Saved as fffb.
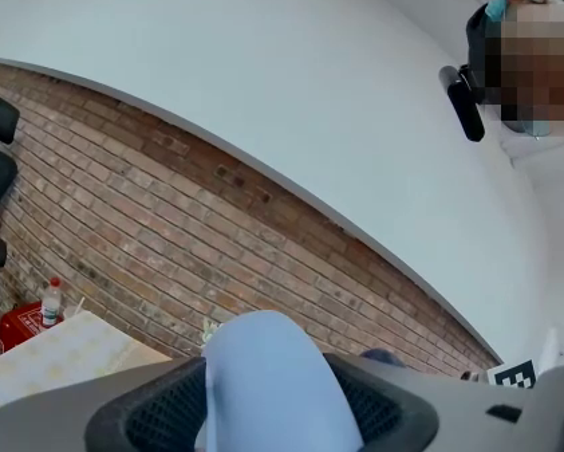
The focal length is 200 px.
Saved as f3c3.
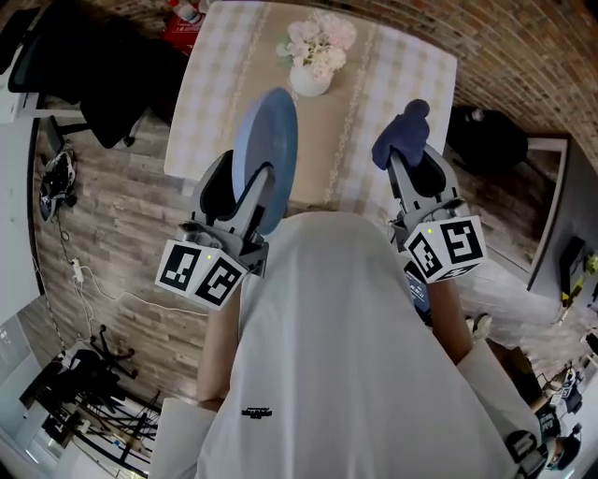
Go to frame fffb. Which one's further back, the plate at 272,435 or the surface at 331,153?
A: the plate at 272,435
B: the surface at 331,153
B
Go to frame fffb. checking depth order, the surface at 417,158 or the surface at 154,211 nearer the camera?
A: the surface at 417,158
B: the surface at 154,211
B
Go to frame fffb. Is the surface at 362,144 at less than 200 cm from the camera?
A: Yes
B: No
A
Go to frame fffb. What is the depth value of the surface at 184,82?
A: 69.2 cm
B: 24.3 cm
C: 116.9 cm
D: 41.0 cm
A
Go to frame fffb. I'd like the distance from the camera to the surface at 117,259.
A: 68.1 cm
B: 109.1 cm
A
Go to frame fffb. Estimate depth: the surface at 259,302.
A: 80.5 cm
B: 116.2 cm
A
